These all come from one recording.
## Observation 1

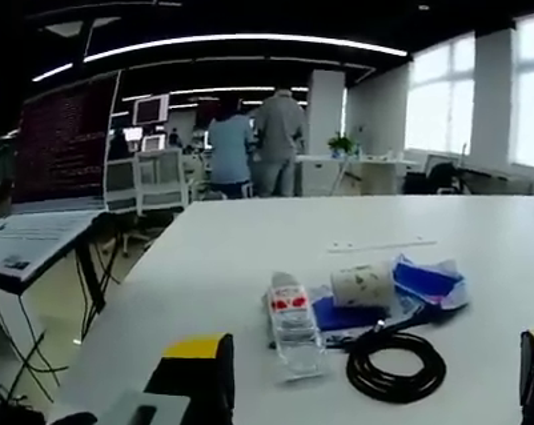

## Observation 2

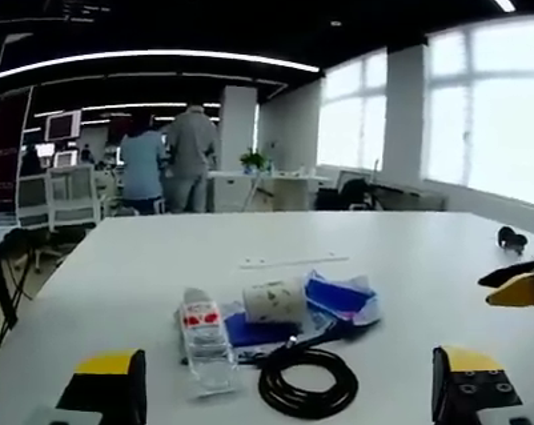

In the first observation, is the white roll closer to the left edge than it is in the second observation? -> No
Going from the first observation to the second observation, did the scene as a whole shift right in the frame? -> No
